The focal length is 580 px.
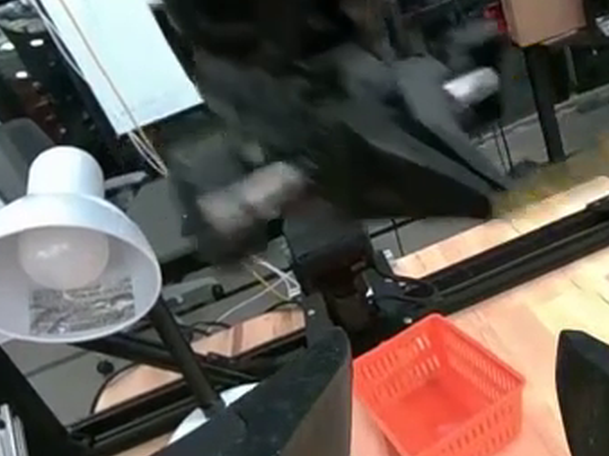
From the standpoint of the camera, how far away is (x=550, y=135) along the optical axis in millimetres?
2670

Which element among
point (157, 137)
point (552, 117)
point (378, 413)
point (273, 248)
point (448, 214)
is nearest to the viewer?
point (448, 214)

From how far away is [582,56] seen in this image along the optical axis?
343.4 centimetres

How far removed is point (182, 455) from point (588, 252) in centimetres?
67.3

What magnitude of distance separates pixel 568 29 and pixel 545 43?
102 mm

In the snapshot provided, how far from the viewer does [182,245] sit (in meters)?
1.064

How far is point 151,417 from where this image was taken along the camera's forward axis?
0.689 m

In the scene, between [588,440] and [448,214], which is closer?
[588,440]

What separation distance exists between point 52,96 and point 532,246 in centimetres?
327.8

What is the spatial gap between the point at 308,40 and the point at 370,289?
45.0 cm

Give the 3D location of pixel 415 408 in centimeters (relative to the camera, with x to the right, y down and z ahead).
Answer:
(10.5, 17.0, 53.1)

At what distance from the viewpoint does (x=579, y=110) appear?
11.441ft

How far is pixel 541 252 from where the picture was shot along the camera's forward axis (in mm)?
667

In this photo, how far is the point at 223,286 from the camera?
3.107 m

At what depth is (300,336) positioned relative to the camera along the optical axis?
70.3 centimetres

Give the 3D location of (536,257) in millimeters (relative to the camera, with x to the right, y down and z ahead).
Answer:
(277, 35, 661)

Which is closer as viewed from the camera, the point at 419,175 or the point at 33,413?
the point at 419,175

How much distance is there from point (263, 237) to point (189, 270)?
0.837 metres

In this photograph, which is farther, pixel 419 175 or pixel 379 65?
pixel 379 65

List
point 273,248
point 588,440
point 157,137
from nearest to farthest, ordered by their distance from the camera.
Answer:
point 588,440, point 273,248, point 157,137

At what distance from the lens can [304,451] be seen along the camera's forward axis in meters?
0.070

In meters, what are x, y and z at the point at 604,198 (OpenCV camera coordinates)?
(0.384, -0.039, 0.696)

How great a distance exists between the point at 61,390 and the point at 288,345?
237.3cm
